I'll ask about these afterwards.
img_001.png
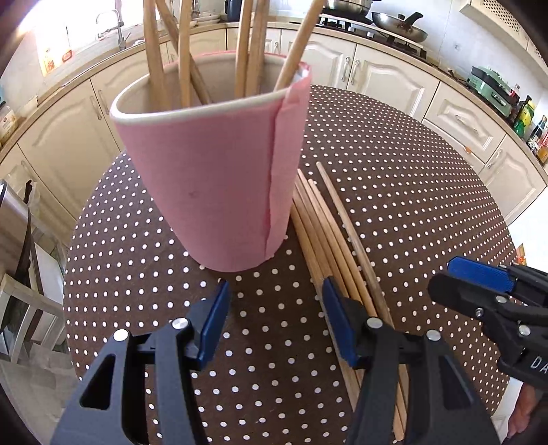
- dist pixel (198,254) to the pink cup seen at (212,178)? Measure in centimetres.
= 6.3
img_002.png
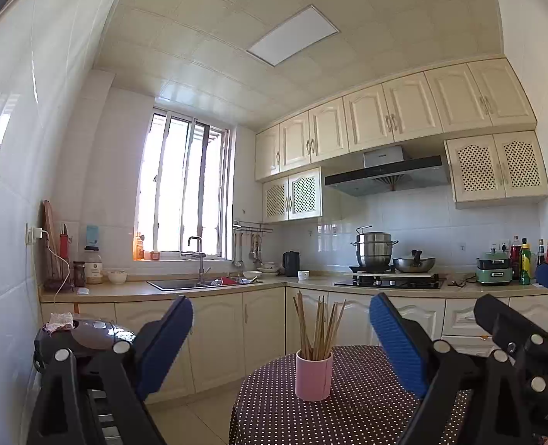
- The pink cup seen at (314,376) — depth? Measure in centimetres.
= 39.7
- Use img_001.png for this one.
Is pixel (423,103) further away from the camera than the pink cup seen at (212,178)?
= yes
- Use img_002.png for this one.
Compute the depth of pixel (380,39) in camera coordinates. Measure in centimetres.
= 104.8
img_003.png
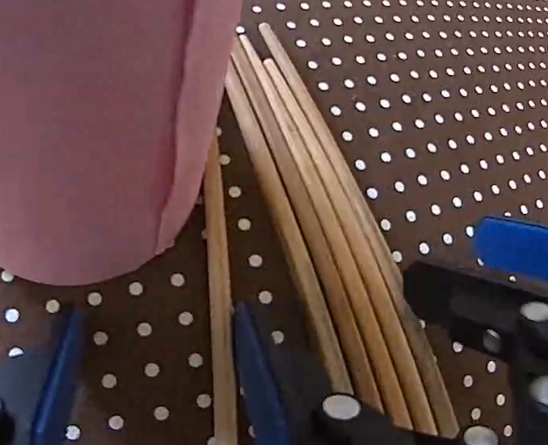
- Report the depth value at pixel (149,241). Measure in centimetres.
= 11.4
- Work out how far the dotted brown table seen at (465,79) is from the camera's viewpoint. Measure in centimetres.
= 20.0
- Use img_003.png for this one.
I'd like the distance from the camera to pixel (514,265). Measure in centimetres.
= 11.0
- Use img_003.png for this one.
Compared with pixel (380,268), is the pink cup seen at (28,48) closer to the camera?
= yes
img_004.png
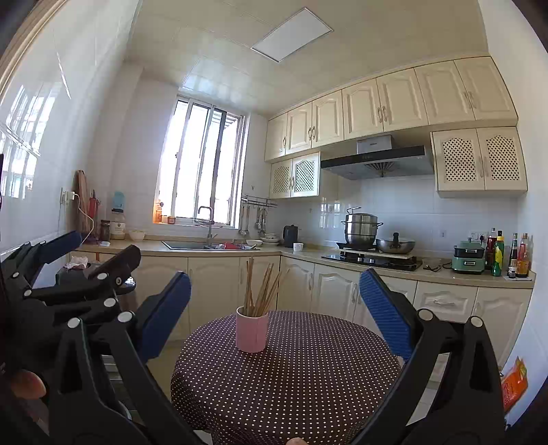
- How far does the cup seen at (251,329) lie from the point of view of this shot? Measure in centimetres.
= 44.4
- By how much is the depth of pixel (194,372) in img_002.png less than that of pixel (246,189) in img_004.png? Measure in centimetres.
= 110.1
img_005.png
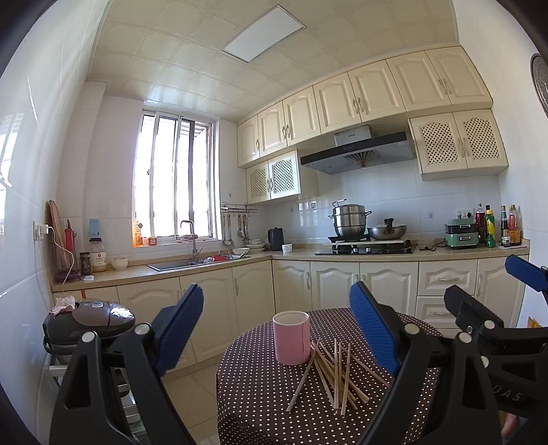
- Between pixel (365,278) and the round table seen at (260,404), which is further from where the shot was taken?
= pixel (365,278)
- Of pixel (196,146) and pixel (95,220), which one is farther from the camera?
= pixel (196,146)
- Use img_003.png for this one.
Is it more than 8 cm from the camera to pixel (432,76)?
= yes
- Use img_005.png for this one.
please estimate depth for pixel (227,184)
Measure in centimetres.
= 216.1
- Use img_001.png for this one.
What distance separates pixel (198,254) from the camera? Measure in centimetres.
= 11.2
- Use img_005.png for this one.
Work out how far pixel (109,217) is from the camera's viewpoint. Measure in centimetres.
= 124.4
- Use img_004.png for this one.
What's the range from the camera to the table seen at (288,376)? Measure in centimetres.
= 35.3
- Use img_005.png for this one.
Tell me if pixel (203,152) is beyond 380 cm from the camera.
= no
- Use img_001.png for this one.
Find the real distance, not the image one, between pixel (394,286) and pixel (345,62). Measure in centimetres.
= 100.6
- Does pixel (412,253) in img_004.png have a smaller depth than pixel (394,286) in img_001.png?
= no
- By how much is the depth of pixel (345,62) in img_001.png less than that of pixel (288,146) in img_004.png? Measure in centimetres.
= 141.2
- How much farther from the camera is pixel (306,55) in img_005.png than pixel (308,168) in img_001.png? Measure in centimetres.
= 100.2
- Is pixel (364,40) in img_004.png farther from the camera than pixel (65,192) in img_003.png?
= yes
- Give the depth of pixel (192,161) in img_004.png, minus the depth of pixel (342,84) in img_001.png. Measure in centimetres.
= 117.9
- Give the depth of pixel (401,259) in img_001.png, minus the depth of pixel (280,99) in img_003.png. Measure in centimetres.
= -2.6
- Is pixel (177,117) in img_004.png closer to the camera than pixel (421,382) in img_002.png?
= no
